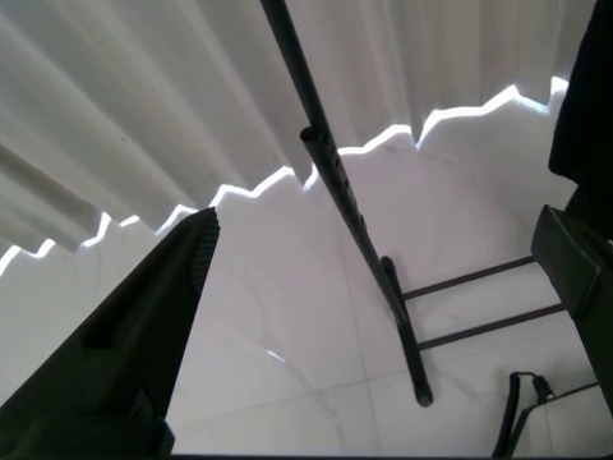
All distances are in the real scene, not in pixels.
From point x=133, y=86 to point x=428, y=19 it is 0.790 meters.
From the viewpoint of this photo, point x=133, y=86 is 1.133 meters away.
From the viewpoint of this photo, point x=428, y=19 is 1.048 meters away.
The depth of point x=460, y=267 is 1.089 meters.
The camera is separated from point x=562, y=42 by 1.137 meters.
